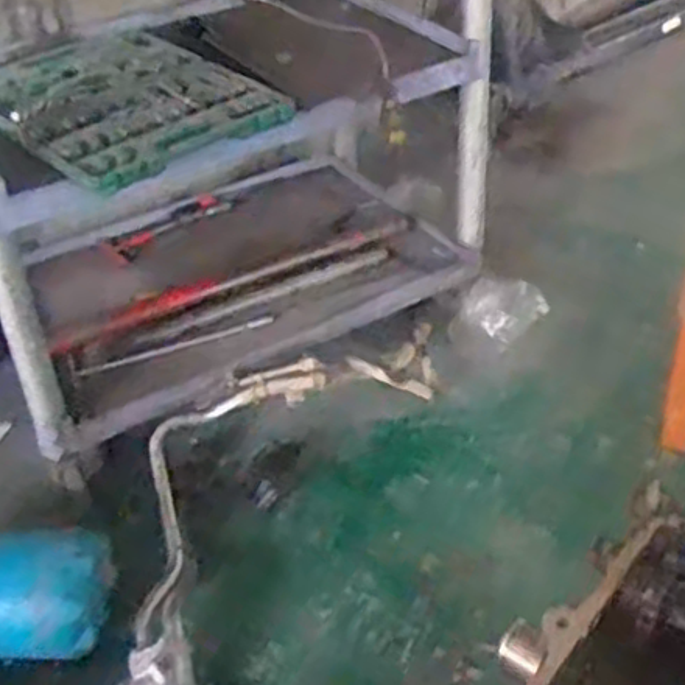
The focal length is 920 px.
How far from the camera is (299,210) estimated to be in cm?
160.7

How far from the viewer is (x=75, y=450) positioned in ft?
3.801

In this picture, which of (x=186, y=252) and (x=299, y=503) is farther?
(x=186, y=252)

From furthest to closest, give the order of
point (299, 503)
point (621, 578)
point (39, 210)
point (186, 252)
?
1. point (186, 252)
2. point (299, 503)
3. point (39, 210)
4. point (621, 578)

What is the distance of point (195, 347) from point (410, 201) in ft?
2.031

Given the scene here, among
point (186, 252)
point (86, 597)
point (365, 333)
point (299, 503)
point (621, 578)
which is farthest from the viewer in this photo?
point (186, 252)

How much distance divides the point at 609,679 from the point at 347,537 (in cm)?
72.3

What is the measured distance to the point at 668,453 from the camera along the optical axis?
3.891ft

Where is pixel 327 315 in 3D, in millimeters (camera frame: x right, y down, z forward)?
(-20, -40, 1286)

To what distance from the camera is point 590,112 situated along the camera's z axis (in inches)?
73.95

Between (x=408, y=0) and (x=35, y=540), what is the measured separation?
133.1 centimetres

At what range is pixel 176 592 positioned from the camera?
1024 millimetres

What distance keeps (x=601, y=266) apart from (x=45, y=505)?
93.5 cm

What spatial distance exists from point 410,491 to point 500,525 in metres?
0.119

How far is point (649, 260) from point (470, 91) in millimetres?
538

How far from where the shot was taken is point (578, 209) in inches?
67.11

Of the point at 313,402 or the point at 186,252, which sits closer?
the point at 313,402

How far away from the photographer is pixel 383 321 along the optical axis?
1.356 meters

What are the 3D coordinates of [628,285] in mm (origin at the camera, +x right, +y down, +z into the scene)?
(462, -93, 1478)

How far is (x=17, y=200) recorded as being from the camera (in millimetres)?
939

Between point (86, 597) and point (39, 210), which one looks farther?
point (86, 597)

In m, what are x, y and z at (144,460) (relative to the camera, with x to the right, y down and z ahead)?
(-0.242, 0.141, 1.151)

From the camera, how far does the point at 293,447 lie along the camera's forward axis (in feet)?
3.974
